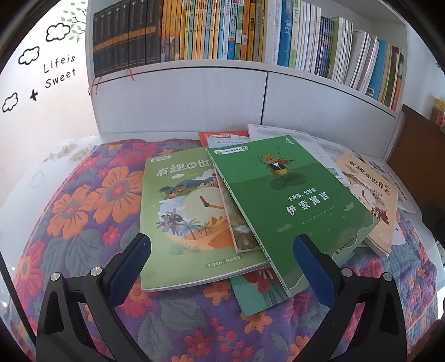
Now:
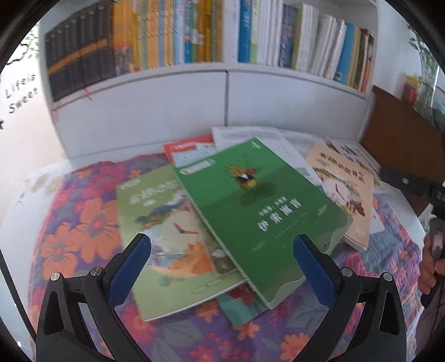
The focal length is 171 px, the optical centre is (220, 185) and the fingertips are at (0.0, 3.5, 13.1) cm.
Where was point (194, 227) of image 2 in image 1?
[220, 203]
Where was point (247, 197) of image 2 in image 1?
[277, 182]
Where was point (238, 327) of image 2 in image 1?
[247, 317]
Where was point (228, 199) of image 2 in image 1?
[259, 181]
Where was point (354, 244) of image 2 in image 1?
[376, 249]
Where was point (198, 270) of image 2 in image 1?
[216, 244]
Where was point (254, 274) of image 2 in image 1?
[277, 255]
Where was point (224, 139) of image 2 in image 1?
[259, 134]
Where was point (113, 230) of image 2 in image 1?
[134, 197]
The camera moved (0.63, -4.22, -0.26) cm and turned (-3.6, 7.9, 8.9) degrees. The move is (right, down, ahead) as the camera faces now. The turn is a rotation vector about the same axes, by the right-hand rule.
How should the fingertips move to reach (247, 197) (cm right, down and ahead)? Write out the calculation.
Match in image 1: (277, 182)
Lens distortion: small
With the camera's turn undone = (277, 182) rotated by (3.6, -7.9, -8.9) degrees = (250, 165)
Shift in y = 165 - 197 = -32 px
Pixels from centre = 165 - 185 = -20 px
Depth = (focal length * move down - pixels from centre * move ahead) / shift = (171 * (-4.22) - (-20) * (-0.26)) / (-32) = (-721.62 - 5.2) / (-32) = -726.82 / (-32) = 22.7 cm
Right of the camera = (x - centre x) * depth / focal length = (247 - 220) * 22.7 / 171 = 3.6 cm
Down from the camera = (y - centre y) * depth / focal length = (197 - 185) * 22.7 / 171 = 1.6 cm
From the fingertips = (right, down, depth) - fingertips = (3.6, 1.6, 22.7) - (0.0, 3.5, 13.1) = (3.6, -1.9, 9.6) cm
Between the fingers? no
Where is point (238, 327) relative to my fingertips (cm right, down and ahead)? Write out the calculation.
Match in image 1: (247, 317)
Lens distortion: too large to triangulate
Depth by eye ~ 13.5 cm
Right of the camera ~ 1.9 cm
Down from the camera ~ 15.1 cm
From the fingertips = (right, down, depth) - fingertips = (1.9, 15.1, 13.5) - (0.0, 3.5, 13.1) = (1.9, 11.6, 0.4) cm
Between the fingers? no
